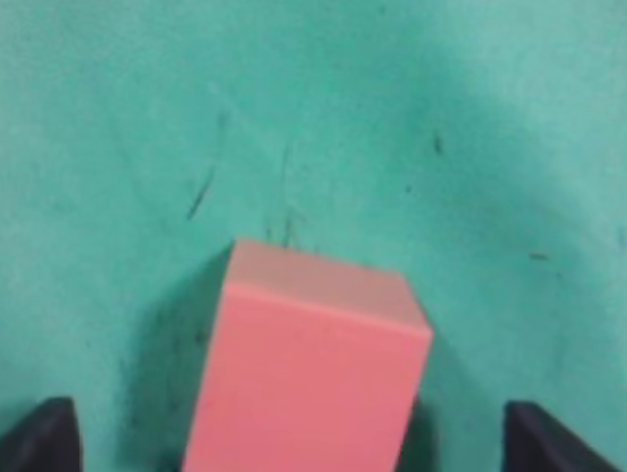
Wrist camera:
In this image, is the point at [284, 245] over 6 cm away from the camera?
yes

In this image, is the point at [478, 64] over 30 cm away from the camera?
no

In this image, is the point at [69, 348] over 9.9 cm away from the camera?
yes

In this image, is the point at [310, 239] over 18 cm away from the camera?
no

